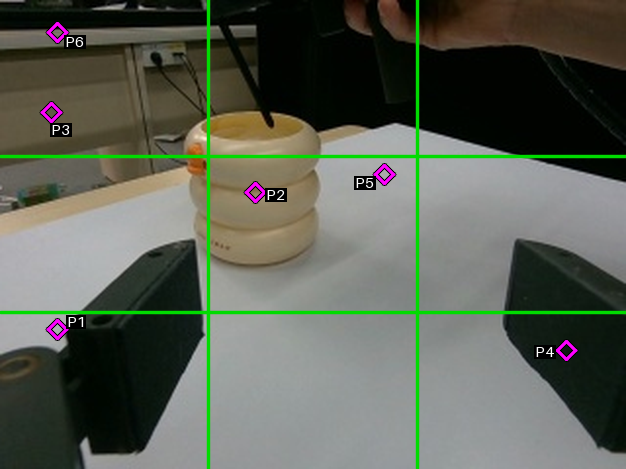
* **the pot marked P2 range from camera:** 11.9 inches.
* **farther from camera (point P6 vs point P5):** Point P6.
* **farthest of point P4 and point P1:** Point P1.
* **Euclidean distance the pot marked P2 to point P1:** 6.1 inches.
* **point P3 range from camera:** 60.5 inches.
